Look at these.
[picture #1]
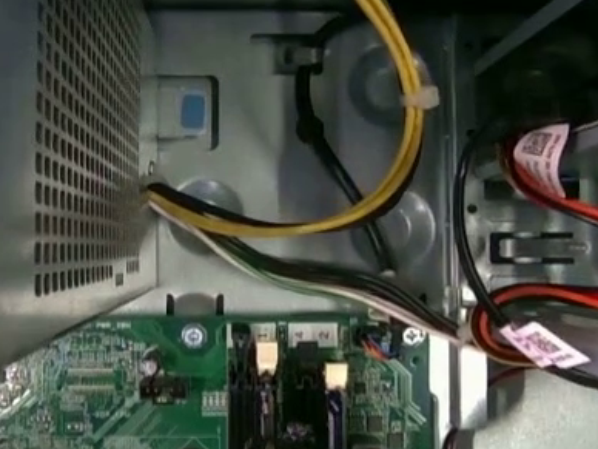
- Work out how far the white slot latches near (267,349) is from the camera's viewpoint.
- 19.0 centimeters
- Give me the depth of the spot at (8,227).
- 7.0 centimeters
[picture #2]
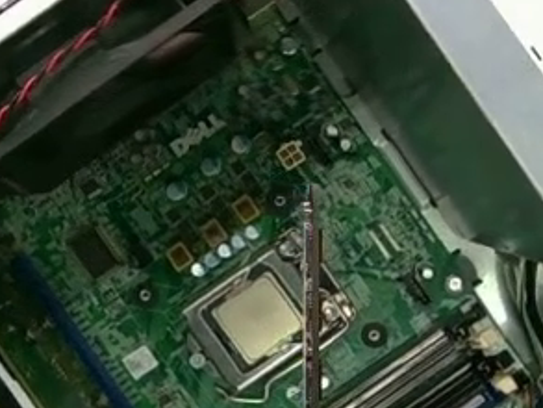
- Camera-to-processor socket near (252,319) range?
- 33.1 centimeters
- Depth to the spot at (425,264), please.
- 33.7 centimeters
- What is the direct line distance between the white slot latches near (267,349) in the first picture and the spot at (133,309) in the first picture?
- 4.9 centimeters
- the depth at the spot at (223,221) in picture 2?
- 33.5 centimeters
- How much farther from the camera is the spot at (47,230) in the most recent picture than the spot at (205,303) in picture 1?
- 12.5 centimeters
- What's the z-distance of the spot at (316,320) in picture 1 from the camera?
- 20.7 centimeters
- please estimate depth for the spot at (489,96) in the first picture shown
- 20.7 centimeters
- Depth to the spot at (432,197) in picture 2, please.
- 34.3 centimeters
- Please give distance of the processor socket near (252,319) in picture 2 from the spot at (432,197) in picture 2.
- 10.1 centimeters
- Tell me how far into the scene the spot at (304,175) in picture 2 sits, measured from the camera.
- 33.6 centimeters
